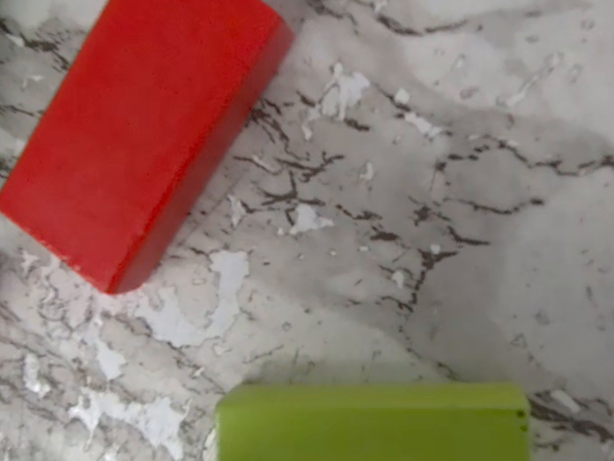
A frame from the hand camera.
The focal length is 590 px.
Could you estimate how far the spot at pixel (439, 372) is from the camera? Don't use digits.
One hundred twenty-one millimetres

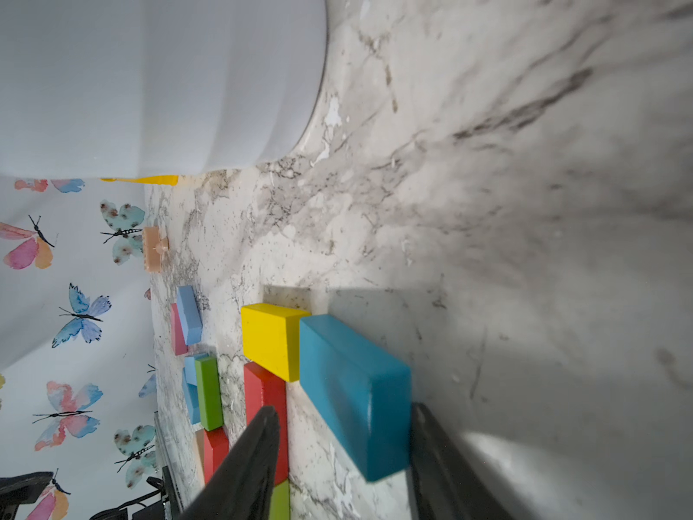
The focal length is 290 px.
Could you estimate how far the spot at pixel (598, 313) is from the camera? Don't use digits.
Sixty-three millimetres

